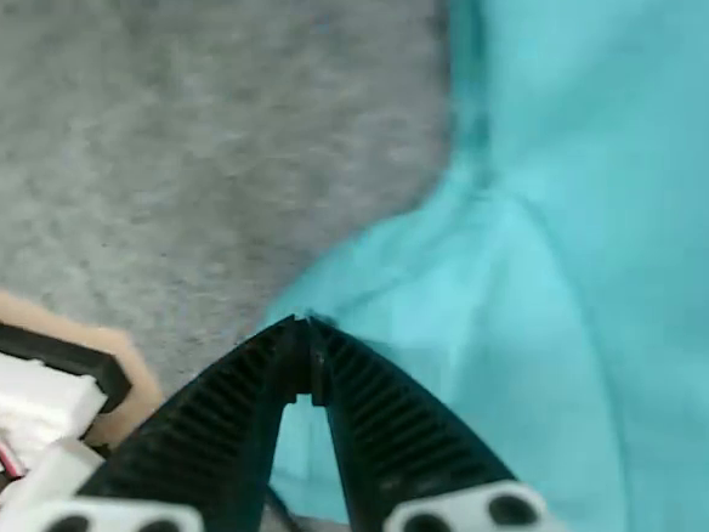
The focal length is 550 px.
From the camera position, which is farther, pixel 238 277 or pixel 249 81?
pixel 238 277

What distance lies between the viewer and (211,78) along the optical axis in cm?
11.0

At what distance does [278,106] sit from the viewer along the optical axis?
0.365 ft

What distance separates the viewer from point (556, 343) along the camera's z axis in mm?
125

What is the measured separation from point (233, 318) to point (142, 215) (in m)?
0.04

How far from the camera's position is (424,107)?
0.11 meters

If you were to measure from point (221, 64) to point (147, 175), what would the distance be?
0.03 meters

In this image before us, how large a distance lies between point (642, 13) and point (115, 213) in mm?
116

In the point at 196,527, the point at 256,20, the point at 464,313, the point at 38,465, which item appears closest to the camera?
the point at 196,527

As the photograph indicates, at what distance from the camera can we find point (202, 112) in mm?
114

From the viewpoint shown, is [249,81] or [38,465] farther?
[38,465]

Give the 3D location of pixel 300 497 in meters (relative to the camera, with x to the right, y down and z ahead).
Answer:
(-0.017, 0.075, 0.179)

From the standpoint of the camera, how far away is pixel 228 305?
14.2 cm

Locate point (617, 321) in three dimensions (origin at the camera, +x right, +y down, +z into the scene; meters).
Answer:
(0.058, 0.012, 0.123)

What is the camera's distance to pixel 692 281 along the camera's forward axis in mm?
117

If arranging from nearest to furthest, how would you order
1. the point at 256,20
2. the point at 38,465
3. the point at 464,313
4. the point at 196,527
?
the point at 196,527, the point at 256,20, the point at 464,313, the point at 38,465

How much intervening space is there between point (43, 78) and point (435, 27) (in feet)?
0.27

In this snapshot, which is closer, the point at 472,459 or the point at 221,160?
the point at 472,459

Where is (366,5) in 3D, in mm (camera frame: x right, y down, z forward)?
(2, -47, 99)

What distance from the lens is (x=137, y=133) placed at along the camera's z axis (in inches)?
4.68

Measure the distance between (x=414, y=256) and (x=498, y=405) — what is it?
0.04m

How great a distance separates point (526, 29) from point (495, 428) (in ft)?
0.31

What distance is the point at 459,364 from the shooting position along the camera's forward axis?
132 mm
